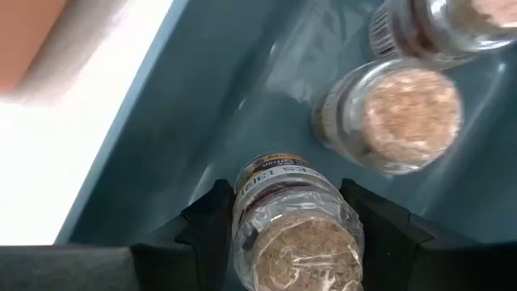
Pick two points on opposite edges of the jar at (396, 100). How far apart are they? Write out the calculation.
Physical span ≈ 3.6 cm
Opposite edges: (362, 165), (418, 60)
Span in pixels = √((418 − 362)² + (165 − 60)²) = 119 px
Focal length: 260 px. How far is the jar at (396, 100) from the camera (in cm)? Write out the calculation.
Distance from the camera = focal length × physical span / span in pixels = 260 × 3.6 / 119 = 7.9 cm
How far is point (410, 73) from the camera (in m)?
0.076
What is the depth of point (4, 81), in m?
0.117
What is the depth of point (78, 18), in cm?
12.7
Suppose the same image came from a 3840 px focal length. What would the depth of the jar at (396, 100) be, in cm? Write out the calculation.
Distance from the camera = focal length × physical span / span in pixels = 3840 × 3.6 / 119 = 116.2 cm
